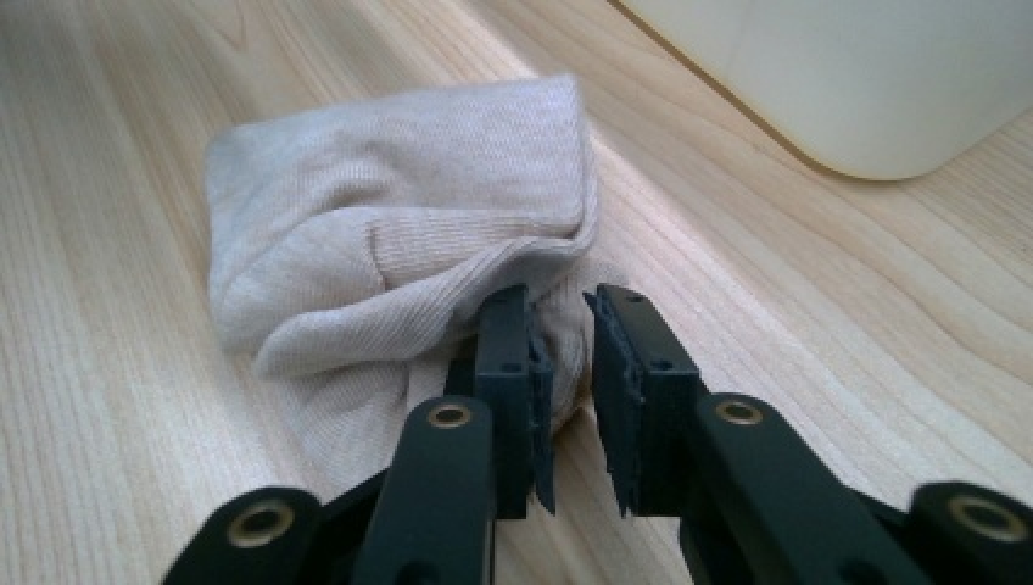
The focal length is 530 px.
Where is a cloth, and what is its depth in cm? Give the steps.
Pixel: (427, 176)
Edge pixels: (214, 323), (591, 241)
Span in the image = sqrt((591 - 214)^2 + (323 - 241)^2) = 386 px
Actual span: about 6.9 cm
Distance from the camera = focal length * actual span / span in the image = 530 * 6.9 / 386 = 9.5 cm
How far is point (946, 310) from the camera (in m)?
0.128
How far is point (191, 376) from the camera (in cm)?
12.3
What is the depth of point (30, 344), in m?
0.128
